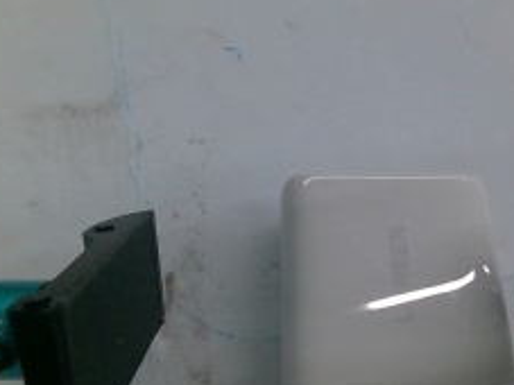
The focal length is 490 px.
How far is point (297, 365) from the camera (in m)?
0.094
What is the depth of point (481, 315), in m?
0.098
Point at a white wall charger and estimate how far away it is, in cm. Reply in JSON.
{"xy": [395, 293], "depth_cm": 9.9}
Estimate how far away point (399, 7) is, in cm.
16.8
